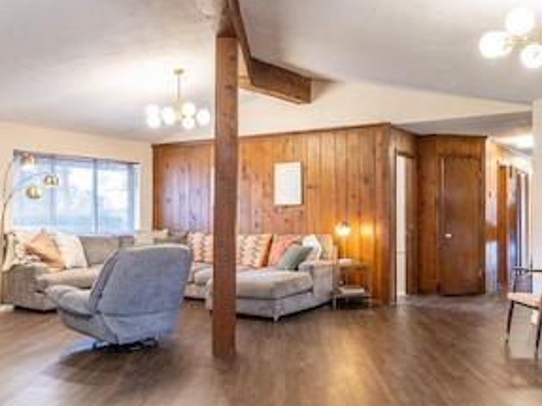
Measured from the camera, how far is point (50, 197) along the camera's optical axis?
8.07m

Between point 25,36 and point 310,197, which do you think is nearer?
point 25,36

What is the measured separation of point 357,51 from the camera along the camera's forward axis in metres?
5.40

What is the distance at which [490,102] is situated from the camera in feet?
22.7

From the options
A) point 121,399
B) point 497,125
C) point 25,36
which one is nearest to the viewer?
point 121,399

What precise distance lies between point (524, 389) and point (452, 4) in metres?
2.73

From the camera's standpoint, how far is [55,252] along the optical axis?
24.2 feet

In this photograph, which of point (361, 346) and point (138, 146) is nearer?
point (361, 346)

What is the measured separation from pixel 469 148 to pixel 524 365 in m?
4.92

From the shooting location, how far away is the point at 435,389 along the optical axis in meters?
3.57

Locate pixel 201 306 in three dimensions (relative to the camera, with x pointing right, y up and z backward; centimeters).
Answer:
(-95, -145, -731)

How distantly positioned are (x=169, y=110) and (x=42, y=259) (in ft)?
9.09

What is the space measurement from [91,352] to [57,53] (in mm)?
2894

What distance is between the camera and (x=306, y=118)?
26.7 feet

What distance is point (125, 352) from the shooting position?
470cm

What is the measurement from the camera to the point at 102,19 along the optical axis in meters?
4.85

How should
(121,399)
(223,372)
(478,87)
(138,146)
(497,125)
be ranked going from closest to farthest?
(121,399)
(223,372)
(478,87)
(497,125)
(138,146)

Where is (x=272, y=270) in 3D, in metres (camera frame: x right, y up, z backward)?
(0.03, -0.89, -6.85)

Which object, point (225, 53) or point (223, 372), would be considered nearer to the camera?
point (223, 372)

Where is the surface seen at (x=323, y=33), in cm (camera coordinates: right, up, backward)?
(49, 154, -505)

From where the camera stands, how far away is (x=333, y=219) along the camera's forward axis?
790 centimetres

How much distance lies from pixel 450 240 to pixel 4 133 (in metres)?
6.62

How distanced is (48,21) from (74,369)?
288 centimetres
